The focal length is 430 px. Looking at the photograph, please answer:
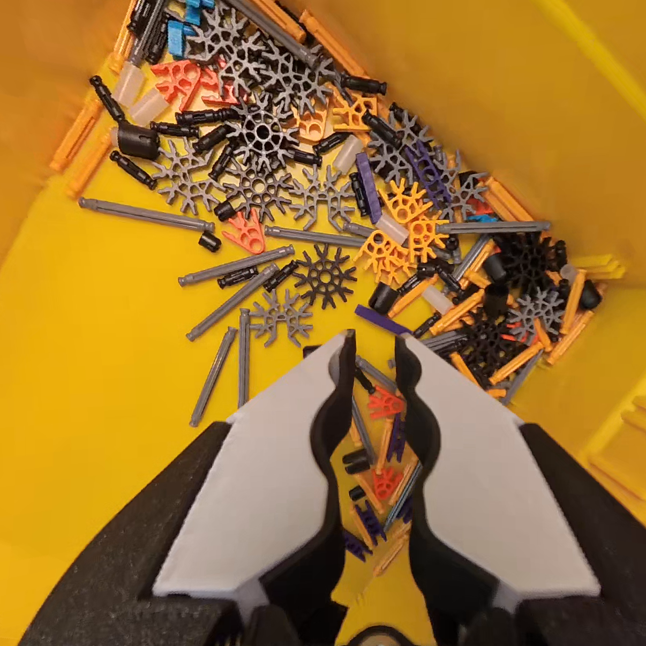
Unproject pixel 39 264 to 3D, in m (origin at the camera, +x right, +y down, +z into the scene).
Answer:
(-0.092, -0.016, 0.162)

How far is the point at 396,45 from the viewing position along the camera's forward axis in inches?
5.06

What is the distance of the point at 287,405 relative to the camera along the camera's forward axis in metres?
0.101

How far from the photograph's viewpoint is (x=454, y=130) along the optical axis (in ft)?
0.472

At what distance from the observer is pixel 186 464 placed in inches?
3.39

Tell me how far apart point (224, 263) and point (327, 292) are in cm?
3.7

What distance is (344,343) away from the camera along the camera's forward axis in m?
0.127

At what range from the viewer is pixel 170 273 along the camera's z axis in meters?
0.163

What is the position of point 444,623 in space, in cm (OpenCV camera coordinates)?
(4.4, 10.9, 13.7)

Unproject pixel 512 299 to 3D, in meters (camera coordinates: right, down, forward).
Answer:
(0.074, -0.008, 0.160)

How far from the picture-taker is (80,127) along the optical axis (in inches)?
6.05

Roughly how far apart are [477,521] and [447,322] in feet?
0.337

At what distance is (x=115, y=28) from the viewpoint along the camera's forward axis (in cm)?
15.1

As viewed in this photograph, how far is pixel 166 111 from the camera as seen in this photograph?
0.157 m

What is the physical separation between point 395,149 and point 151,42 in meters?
0.079
